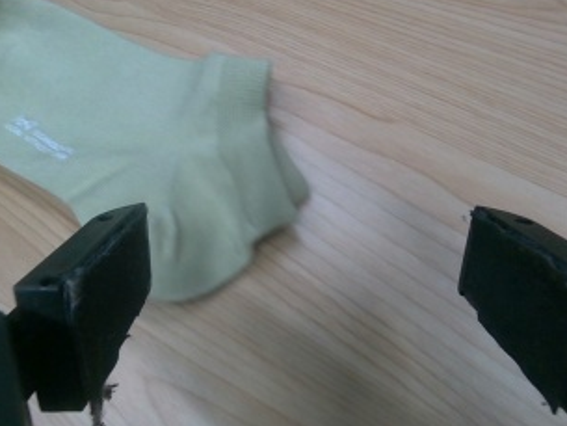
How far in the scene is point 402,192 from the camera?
5.91 inches

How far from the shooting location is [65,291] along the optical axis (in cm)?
6.1

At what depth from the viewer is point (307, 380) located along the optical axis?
0.12m

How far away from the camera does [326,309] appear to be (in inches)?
5.26

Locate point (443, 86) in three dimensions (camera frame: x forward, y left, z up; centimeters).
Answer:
(17.0, -6.6, 5.3)

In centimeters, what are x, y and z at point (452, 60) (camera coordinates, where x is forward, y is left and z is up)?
(17.6, -7.2, 6.6)

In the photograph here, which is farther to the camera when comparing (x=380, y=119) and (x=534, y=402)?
(x=380, y=119)

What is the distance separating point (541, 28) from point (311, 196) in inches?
5.10

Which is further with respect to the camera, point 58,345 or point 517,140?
point 517,140

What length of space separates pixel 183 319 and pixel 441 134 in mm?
119

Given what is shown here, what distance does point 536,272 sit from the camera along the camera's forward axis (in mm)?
74

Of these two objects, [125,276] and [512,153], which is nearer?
[125,276]

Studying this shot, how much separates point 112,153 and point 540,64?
0.586ft

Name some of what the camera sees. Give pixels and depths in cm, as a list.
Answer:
- sock (105,146): 15.8 cm

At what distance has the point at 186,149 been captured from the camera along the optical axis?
0.497 ft

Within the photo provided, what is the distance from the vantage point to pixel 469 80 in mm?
170

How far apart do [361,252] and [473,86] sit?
88 mm

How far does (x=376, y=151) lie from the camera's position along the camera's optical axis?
6.23 inches
